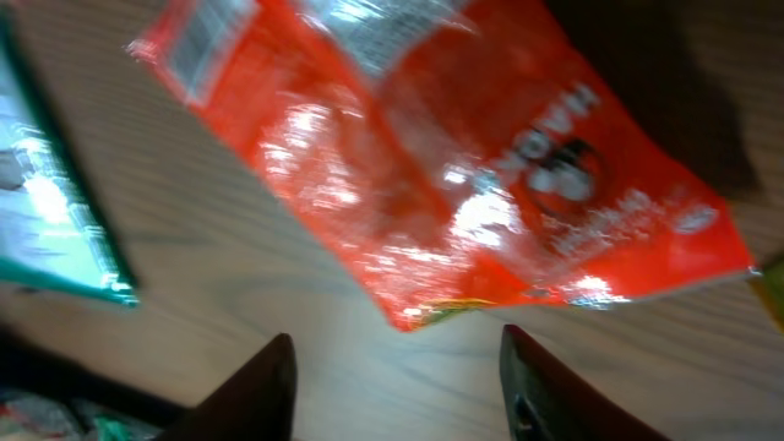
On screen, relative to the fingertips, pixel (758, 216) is higher.
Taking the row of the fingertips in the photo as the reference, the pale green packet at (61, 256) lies above it.
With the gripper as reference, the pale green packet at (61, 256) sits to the left.
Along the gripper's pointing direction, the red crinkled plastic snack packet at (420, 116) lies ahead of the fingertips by 2.5 cm.
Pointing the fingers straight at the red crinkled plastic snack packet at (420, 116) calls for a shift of 0.8 cm to the right and 5.4 cm up.
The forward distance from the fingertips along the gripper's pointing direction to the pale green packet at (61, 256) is 11.0 cm.
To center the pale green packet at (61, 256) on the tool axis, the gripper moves 17.5 cm to the left and 3.5 cm down.
